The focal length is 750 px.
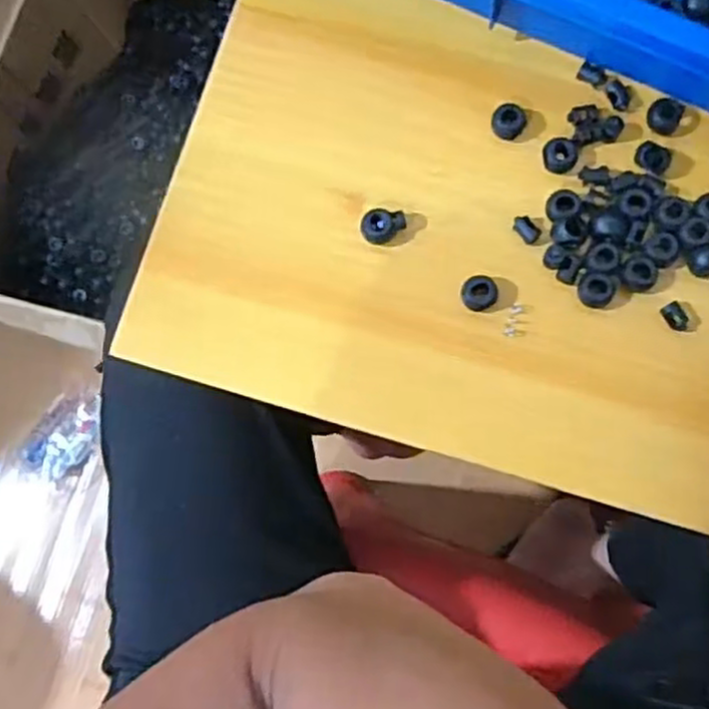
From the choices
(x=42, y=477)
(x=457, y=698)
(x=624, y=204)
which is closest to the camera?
(x=457, y=698)

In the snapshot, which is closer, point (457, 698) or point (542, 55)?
point (457, 698)

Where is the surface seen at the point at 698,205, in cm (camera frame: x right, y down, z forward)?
(16.4, -7.1, 34.2)

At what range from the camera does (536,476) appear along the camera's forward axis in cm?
34.5

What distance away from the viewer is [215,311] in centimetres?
36.9

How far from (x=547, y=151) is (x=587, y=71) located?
0.047m

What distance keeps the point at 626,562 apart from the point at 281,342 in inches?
14.12

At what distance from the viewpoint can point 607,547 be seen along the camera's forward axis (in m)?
0.585

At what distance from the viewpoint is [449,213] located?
36.5 centimetres

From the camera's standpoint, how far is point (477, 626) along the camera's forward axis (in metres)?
0.493

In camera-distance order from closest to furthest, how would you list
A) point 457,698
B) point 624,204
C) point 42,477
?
1. point 457,698
2. point 624,204
3. point 42,477

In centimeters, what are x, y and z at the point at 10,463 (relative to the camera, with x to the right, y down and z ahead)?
(-36.6, 11.8, 83.2)

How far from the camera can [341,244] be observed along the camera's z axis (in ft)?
1.219

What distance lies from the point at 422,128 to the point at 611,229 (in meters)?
0.107

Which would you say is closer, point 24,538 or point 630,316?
point 630,316

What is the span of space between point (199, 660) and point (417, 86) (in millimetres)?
296

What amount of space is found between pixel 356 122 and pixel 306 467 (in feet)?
0.658

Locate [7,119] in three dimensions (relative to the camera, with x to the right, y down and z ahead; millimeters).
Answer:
(-331, -226, 748)

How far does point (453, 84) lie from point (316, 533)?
26.8 centimetres

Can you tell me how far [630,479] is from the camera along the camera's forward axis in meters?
0.334

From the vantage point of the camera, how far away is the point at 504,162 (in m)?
0.364

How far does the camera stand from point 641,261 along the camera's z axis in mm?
340

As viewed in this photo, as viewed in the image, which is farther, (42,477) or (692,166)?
(42,477)
